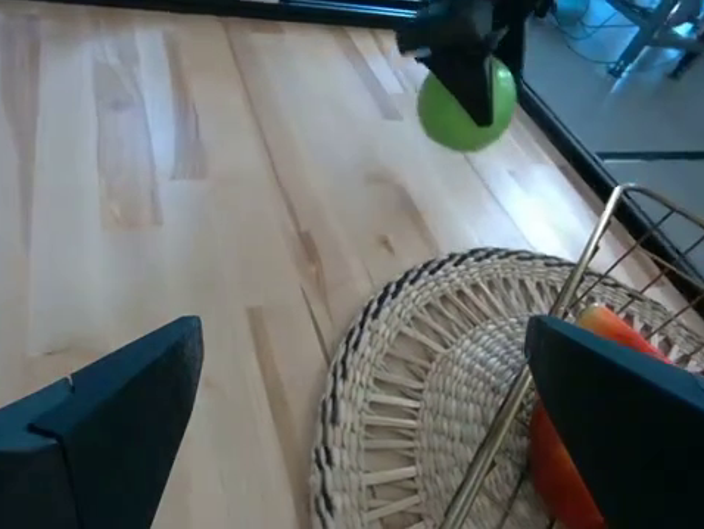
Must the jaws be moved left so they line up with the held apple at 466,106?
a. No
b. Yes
a. No
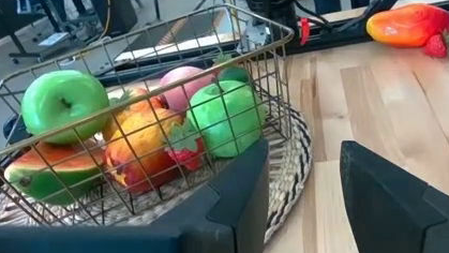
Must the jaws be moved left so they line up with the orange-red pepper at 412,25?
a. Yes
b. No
b. No
